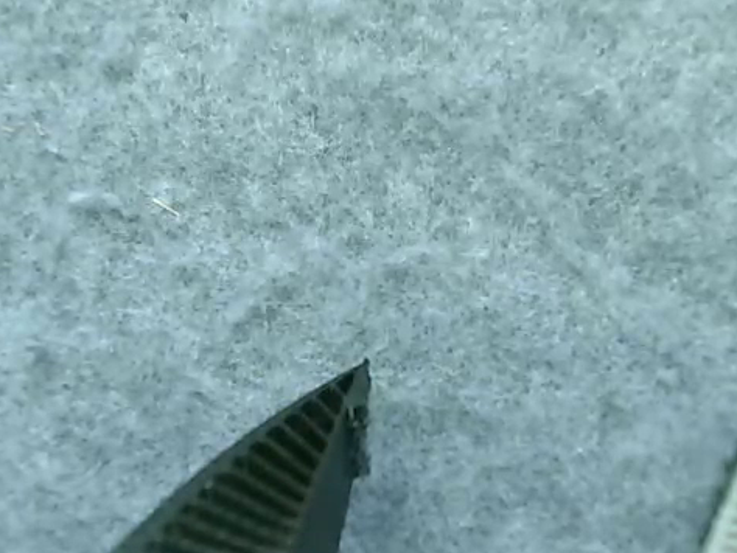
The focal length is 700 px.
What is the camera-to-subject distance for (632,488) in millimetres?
128

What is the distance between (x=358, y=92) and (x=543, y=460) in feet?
0.260

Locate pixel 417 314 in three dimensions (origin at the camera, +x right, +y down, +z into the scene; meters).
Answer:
(0.009, 0.007, 0.135)

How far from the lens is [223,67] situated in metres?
0.143

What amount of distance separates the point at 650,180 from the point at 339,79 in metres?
0.063

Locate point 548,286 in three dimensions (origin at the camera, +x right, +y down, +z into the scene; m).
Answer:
(0.034, 0.002, 0.132)

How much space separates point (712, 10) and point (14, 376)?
0.505 ft

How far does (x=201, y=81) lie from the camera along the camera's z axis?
14.3 cm

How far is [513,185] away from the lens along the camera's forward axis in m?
0.134

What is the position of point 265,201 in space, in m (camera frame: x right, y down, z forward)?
(-0.021, -0.015, 0.140)

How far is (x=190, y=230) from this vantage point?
0.142m

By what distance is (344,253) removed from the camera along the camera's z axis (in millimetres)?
137

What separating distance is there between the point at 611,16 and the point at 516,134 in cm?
2.9

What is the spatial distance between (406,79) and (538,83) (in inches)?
1.00

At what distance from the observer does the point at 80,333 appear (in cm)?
14.3

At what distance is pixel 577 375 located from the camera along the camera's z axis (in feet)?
0.427

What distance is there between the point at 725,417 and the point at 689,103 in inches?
2.30

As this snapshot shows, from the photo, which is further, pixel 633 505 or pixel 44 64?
pixel 44 64

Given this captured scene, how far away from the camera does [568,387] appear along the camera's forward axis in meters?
0.130
